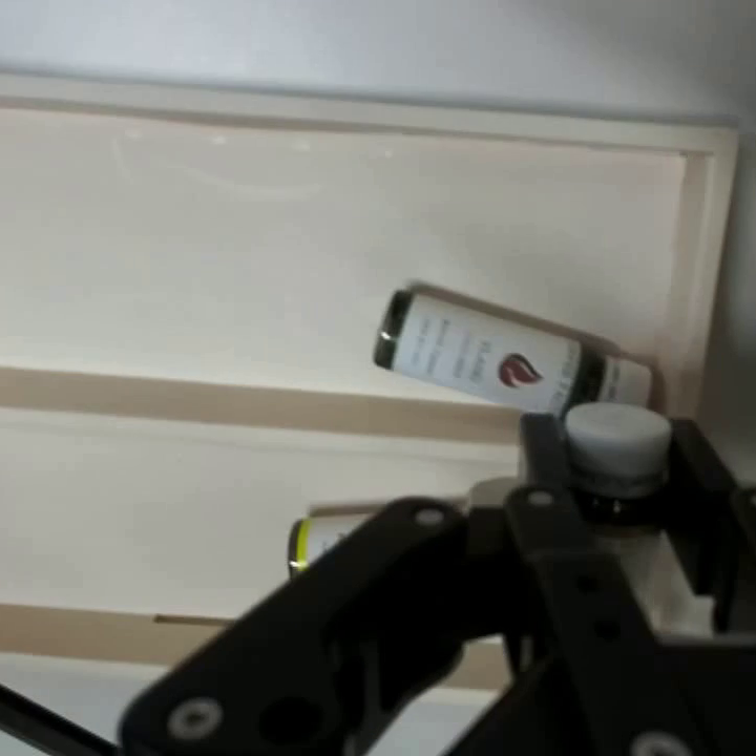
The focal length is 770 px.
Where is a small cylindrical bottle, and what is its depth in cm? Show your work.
Pixel: (448, 344)
Edge pixels: (382, 324), (644, 405)
Size in the image = sqrt((644 - 382)**2 + (405 - 324)**2) = 274 px
Physical size ~ 7.8 cm
Depth = focal length * physical size / size in the image = 770 * 7.8 / 274 = 21.9 cm
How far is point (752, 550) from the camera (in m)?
0.112
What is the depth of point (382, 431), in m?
0.231
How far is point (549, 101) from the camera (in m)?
0.218
